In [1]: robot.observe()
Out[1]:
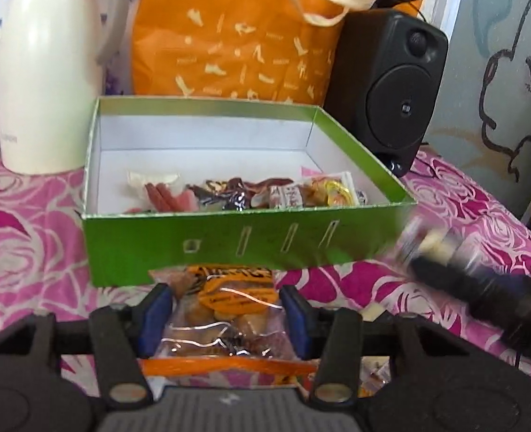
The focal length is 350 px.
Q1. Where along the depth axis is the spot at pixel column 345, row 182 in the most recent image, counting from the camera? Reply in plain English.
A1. Somewhere near 0.324 m.

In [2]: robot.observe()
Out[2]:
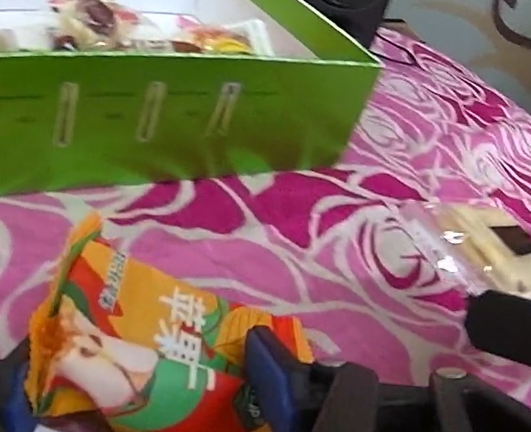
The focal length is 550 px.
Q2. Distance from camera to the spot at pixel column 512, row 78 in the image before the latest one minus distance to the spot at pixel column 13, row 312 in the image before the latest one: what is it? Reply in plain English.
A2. Just about 0.489 m.

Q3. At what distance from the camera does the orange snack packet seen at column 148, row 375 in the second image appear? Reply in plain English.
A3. 0.127 m or so.

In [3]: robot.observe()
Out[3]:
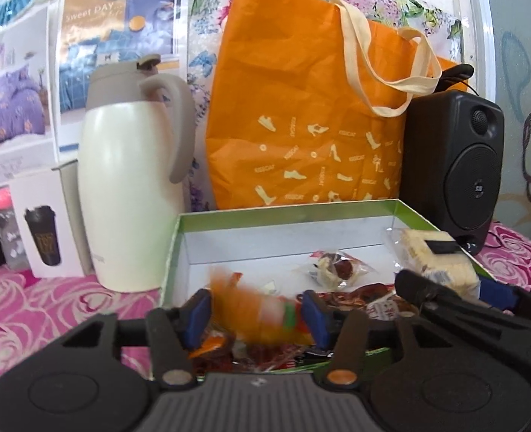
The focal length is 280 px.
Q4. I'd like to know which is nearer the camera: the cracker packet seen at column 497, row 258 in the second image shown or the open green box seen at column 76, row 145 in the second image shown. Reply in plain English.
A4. The cracker packet is in front.

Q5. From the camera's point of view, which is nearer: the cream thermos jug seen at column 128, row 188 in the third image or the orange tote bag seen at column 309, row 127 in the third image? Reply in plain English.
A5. The nearer one is the cream thermos jug.

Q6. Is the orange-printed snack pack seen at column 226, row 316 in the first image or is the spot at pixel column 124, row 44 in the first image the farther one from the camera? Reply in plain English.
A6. I think the spot at pixel column 124, row 44 in the first image.

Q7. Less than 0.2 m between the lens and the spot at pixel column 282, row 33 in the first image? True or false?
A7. false

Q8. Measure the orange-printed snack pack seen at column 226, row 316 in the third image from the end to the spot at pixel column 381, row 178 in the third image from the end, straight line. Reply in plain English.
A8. ~0.263 m

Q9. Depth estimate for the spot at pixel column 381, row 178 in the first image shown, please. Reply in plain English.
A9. I'd estimate 0.345 m.

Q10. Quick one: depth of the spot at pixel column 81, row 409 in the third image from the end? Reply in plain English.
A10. Estimated at 0.049 m.

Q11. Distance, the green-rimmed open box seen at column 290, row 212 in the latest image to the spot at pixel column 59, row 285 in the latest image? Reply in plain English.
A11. About 0.309 m apart.

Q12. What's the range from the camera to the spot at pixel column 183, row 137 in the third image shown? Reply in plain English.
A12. About 0.244 m from the camera.

